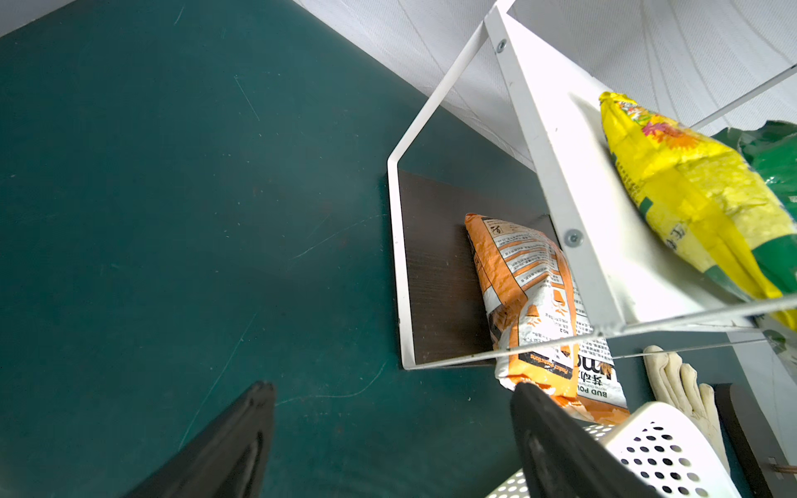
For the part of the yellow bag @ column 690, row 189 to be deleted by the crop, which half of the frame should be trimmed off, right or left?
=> right
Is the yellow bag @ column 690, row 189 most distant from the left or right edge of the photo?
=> left
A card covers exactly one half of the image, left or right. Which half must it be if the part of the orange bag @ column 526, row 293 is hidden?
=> right
